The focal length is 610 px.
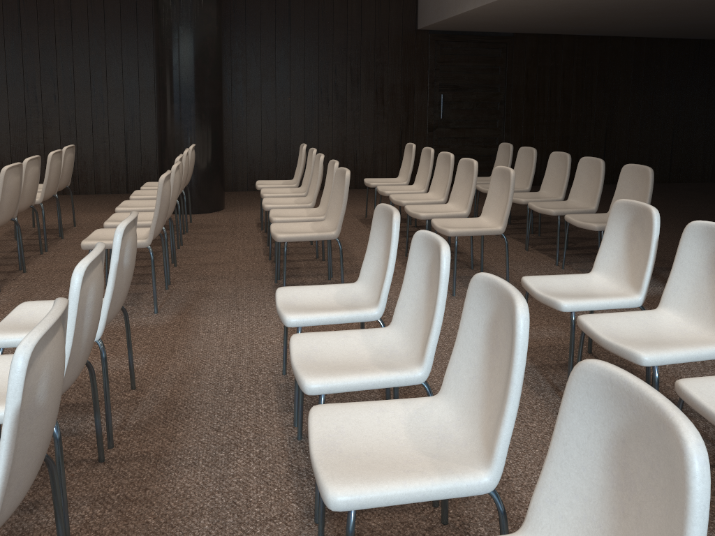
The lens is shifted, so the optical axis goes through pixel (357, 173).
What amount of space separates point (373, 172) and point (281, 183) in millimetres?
2947

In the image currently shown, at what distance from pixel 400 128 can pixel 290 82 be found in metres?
1.84

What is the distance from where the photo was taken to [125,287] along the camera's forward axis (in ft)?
8.37

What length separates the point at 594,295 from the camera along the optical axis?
9.71 ft

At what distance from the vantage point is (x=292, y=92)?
912 cm

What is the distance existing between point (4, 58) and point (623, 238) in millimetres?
8227

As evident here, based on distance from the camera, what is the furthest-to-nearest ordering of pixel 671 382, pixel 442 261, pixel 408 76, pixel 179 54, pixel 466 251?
pixel 408 76
pixel 179 54
pixel 466 251
pixel 671 382
pixel 442 261

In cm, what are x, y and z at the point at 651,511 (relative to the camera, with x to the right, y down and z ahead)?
(50, 57, 104)

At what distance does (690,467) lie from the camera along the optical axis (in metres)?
0.92

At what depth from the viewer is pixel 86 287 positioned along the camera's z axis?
1910 mm

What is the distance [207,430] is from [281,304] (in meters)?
0.60

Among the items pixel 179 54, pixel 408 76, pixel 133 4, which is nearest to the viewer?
pixel 179 54

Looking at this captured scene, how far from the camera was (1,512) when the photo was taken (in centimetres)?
129

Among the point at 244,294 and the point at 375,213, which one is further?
the point at 244,294

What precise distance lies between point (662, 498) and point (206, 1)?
699 centimetres

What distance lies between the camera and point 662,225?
275 inches

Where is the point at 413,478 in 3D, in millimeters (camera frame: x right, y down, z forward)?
(138, 748, 1500)

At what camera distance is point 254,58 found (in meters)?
8.95

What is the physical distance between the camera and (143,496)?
7.05 feet

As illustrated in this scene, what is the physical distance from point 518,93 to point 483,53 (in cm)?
86

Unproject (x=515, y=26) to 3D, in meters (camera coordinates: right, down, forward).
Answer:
(2.31, -2.14, 8.92)

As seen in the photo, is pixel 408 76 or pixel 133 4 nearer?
pixel 133 4
